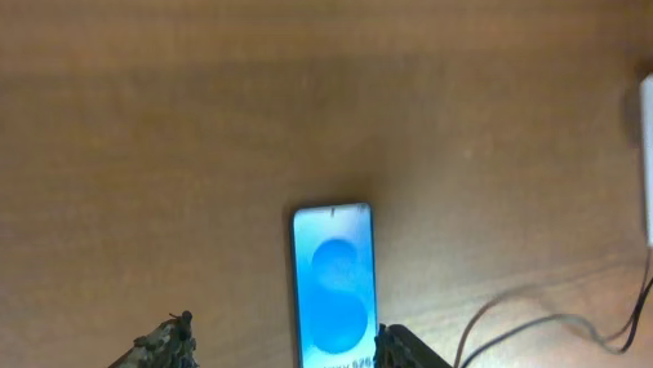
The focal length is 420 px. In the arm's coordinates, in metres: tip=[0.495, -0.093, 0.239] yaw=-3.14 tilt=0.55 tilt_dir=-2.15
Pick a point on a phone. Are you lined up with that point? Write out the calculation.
Phone: at (332, 234)
Where the gripper would land: (190, 235)
Gap right in the picture ≈ 0.117 m
Gap up in the picture ≈ 0.000 m
Picture right, in the arm's axes = (cos(yaw), sin(yaw)) = (cos(-3.14), sin(-3.14)) = (-1.000, -0.002)
Picture up, in the arm's axes = (-sin(yaw), cos(yaw)) = (0.002, -1.000)
Move = gap right × picture right + gap up × picture up = 0.117 × (-1.000, -0.002) + 0.000 × (0.002, -1.000) = (-0.117, 0.000) m
New position = tip + move = (0.495, -0.093) + (-0.117, 0.000) = (0.378, -0.093) m
Length of the move = √((-0.117)² + 0.000²) = 0.117 m
Lined up (within 0.02 m)? 0.117 ≥ 0.02, so no
